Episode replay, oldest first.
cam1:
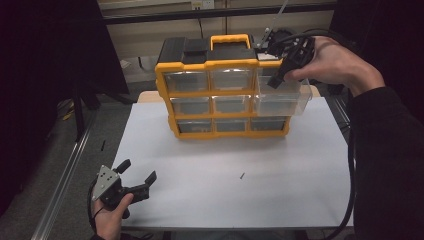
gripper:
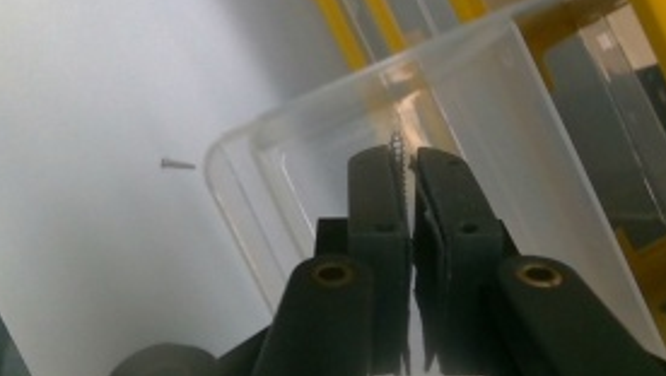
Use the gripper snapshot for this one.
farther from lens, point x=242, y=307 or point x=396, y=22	point x=242, y=307
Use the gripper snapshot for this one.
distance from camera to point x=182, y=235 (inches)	15.5
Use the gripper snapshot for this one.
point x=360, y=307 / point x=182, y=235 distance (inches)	13.7
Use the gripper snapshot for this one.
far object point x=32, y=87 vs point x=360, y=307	point x=32, y=87
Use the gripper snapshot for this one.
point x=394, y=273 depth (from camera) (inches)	3.1
